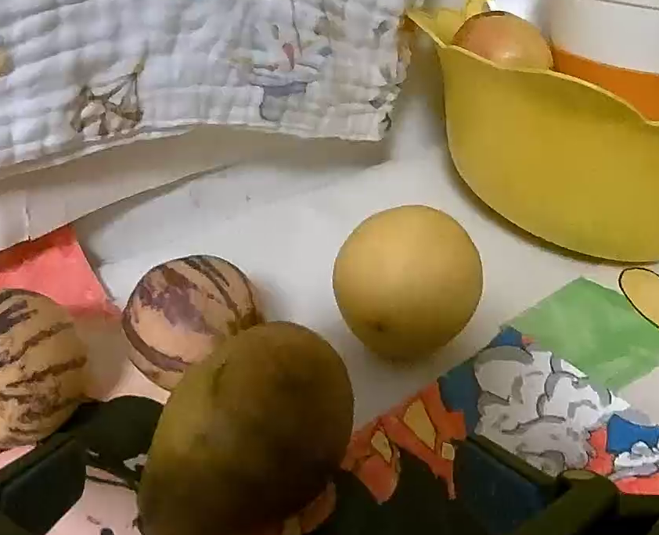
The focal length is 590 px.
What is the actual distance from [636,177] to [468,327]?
0.101m

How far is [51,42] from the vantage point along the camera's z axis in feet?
0.585

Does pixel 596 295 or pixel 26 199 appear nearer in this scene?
pixel 26 199

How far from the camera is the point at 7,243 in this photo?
0.213m

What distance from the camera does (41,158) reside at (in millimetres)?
199

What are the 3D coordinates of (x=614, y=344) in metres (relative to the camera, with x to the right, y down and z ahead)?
(0.129, 0.033, 0.237)

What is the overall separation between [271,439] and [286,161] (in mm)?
198

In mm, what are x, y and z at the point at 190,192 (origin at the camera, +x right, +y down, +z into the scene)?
(-68, -38, 280)

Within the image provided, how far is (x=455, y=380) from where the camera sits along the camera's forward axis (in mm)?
214

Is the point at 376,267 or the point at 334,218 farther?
the point at 334,218

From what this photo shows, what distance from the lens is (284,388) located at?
14.6 centimetres

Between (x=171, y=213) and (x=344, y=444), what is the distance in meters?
0.163

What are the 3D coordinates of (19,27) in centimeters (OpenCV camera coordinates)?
(-10.5, -8.6, 16.9)

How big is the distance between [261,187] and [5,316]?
0.563 feet

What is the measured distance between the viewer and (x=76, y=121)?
0.198 m

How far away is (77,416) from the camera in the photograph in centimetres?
19.0

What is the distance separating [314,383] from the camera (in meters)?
0.152

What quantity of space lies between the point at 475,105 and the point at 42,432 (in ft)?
0.753

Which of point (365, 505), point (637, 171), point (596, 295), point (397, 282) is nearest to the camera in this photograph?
point (365, 505)

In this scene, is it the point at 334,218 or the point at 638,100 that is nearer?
the point at 638,100

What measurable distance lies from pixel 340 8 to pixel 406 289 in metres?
0.137

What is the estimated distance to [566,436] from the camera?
194 millimetres

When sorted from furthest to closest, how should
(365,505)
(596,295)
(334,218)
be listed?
(334,218), (596,295), (365,505)
